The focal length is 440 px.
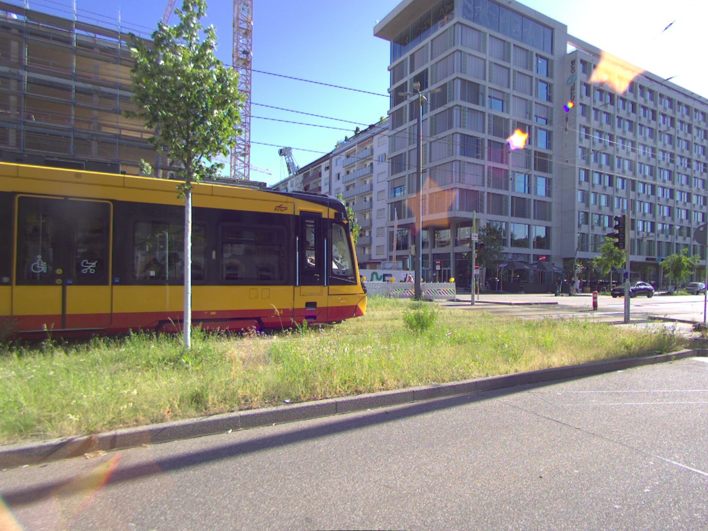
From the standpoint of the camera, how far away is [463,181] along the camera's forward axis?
50671 mm

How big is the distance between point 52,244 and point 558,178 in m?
62.3

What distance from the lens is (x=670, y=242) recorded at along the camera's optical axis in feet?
232

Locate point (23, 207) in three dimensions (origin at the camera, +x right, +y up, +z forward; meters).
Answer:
(-5.91, 1.00, 7.91)

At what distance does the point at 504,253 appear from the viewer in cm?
5439

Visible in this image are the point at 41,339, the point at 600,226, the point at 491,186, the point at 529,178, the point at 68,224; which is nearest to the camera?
the point at 68,224

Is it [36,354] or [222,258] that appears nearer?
[36,354]

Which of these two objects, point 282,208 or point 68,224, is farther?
point 282,208

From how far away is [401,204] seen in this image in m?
59.0

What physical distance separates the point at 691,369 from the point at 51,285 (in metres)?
11.1

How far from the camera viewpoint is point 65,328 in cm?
820

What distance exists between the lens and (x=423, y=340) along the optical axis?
7.60m

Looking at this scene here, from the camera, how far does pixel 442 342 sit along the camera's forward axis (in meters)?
7.86

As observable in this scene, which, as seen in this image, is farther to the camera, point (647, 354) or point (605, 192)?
point (605, 192)

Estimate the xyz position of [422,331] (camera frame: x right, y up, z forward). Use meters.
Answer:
(1.48, -1.38, 9.37)

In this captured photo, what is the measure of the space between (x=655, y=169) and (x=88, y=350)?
272 feet

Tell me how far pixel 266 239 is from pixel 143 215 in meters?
2.53

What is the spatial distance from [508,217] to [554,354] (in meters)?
50.6

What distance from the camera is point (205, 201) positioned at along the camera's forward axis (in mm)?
9329

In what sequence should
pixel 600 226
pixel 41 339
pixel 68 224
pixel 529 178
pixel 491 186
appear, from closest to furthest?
pixel 68 224
pixel 41 339
pixel 491 186
pixel 529 178
pixel 600 226

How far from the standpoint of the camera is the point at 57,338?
915cm

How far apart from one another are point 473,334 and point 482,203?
46.0 metres

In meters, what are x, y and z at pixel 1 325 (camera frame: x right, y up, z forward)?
(-6.05, -0.99, 7.58)
